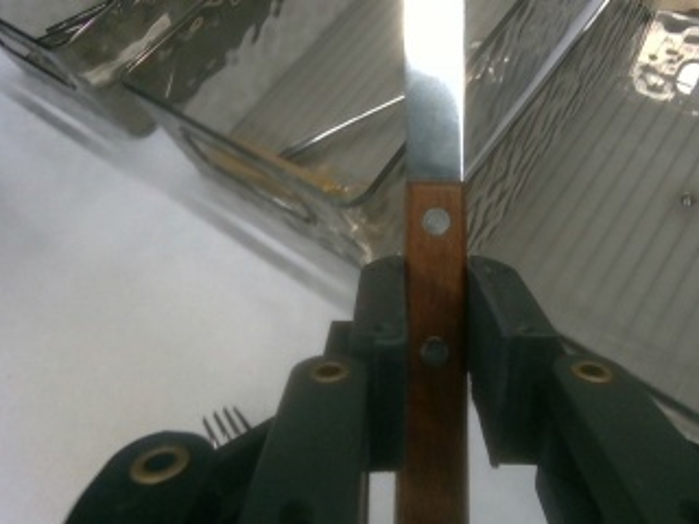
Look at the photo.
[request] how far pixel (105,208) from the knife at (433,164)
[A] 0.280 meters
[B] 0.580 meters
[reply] A
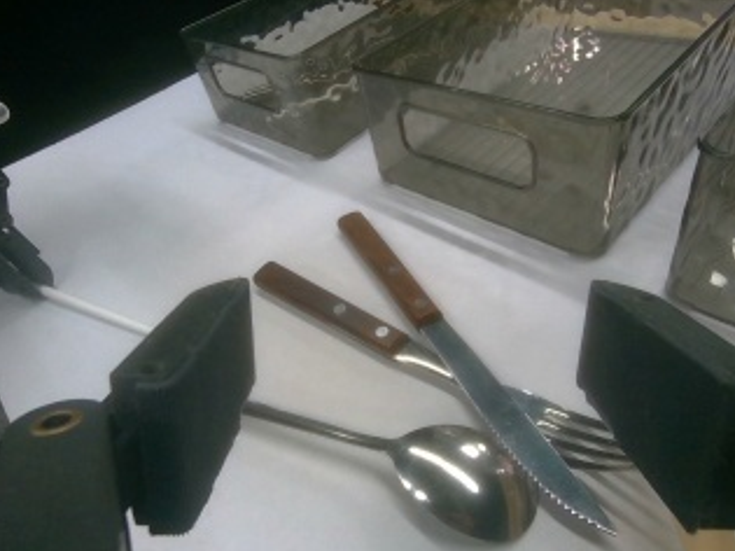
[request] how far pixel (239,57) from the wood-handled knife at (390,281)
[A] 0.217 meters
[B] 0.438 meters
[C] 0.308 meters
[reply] A
